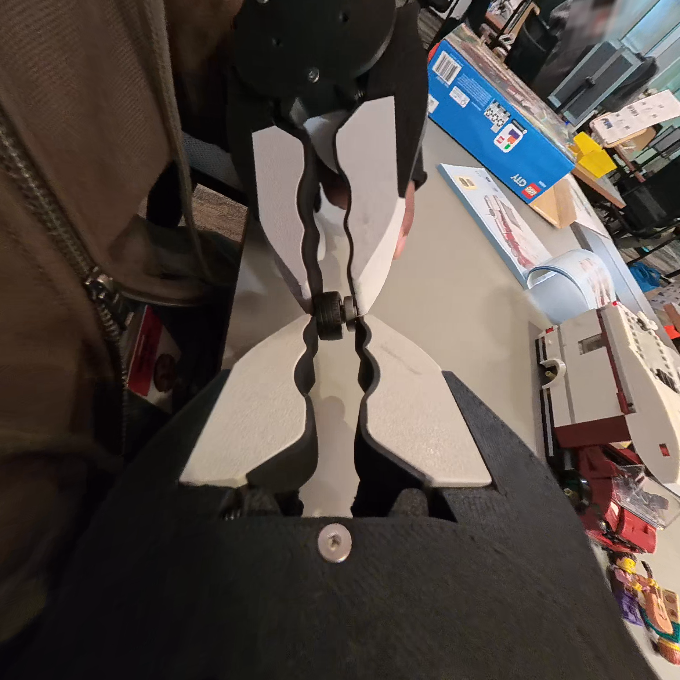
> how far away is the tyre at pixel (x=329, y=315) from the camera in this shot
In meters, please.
0.139
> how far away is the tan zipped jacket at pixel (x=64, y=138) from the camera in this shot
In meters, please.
0.091
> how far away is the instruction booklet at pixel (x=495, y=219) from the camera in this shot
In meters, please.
0.397
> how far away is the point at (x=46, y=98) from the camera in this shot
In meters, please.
0.083
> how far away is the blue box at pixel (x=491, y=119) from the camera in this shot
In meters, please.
0.435
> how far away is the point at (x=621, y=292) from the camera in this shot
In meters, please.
0.531
